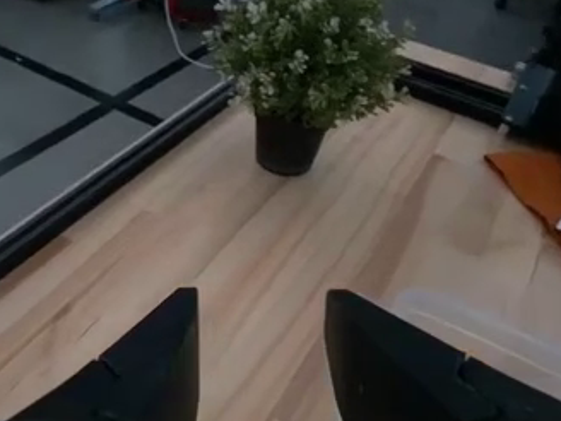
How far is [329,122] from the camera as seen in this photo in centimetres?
51.8

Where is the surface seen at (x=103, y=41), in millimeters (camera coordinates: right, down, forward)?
(-888, -844, 2698)

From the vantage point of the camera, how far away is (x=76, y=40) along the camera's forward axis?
267.4cm

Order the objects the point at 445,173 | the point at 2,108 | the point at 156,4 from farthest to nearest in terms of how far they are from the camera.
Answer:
the point at 156,4 → the point at 2,108 → the point at 445,173

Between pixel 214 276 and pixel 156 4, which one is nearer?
pixel 214 276

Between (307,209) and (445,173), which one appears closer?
(307,209)

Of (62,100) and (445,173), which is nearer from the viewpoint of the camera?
(445,173)

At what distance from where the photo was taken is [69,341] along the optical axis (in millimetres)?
418

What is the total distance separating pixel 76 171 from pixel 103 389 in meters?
2.002

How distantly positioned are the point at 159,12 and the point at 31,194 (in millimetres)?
1638

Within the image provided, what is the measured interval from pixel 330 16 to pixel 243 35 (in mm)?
84

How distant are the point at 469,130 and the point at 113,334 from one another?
0.543m

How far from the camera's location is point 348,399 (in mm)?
95

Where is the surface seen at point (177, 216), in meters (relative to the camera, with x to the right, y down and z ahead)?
(-0.105, 0.006, 0.548)

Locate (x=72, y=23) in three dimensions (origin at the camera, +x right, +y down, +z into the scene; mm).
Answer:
(-1094, -986, 2815)

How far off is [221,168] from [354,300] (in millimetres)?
527

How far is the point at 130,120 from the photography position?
222.2 centimetres

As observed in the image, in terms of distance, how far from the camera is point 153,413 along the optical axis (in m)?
0.061

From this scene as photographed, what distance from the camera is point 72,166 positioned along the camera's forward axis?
1.939m

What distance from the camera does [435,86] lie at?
2.663 ft

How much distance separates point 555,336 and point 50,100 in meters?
2.194

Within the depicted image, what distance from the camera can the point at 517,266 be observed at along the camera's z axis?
571mm

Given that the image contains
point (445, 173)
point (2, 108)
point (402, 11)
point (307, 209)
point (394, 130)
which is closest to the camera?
point (307, 209)
